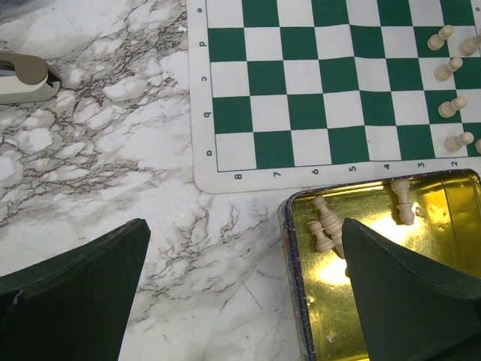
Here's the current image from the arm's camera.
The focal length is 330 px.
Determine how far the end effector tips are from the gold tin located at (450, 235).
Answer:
25.8 centimeters
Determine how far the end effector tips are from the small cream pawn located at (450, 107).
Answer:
28.9 centimeters
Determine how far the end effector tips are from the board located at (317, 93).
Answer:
22.0 centimeters
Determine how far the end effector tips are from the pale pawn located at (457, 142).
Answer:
27.6 centimeters
